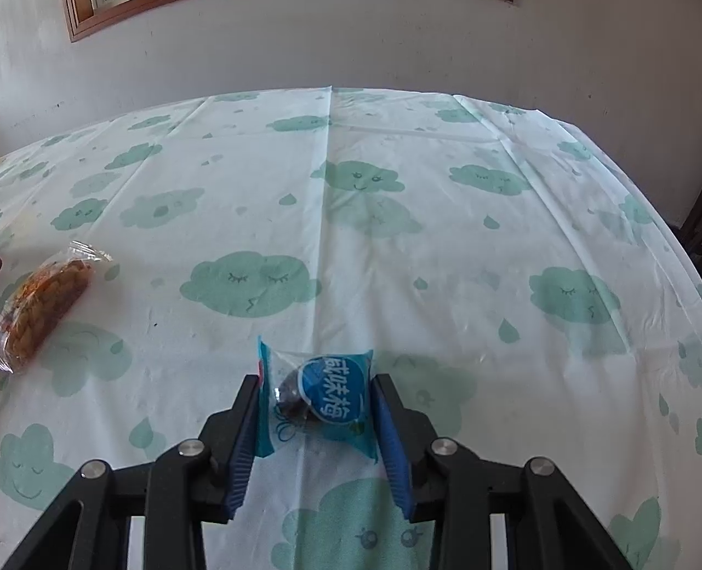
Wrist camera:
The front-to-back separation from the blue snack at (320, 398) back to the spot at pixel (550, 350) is 4.3 cm.
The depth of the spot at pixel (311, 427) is 10.2 cm.
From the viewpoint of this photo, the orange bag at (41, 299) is 12.9 cm away.
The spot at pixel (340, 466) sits 10.9 cm from the camera.
